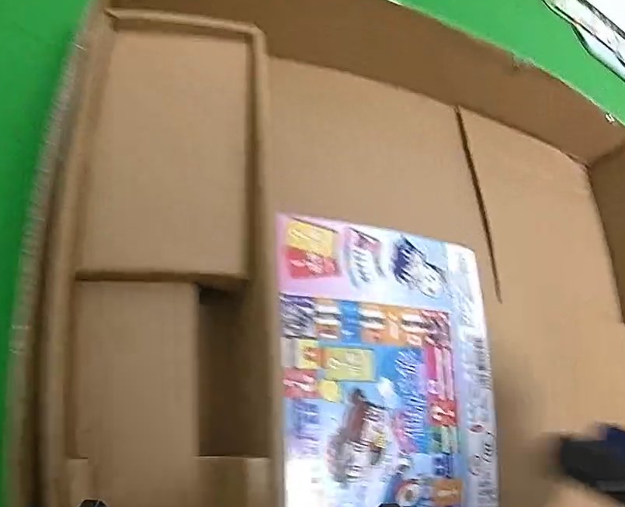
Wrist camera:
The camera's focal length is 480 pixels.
1. what is distance of pixel (164, 233) to the camera
a: 104 millimeters b: 371 millimeters c: 55 millimeters d: 197 millimeters
d: 197 millimeters
2. How far away does pixel (108, 406) sit from the point where this was shot?
a: 109 millimeters b: 239 millimeters c: 73 millimeters d: 161 millimeters
d: 161 millimeters
3. Taking depth into account, what's the distance between pixel (164, 233) and pixel (398, 105)?
a: 350 millimeters b: 533 millimeters c: 230 millimeters
c: 230 millimeters
4. Pixel (206, 45) is how far from the camera?
a: 158 millimeters b: 388 millimeters c: 248 millimeters d: 607 millimeters
c: 248 millimeters
5. is pixel (168, 332) closer than 500 millimeters to the camera
a: No b: Yes
b: Yes
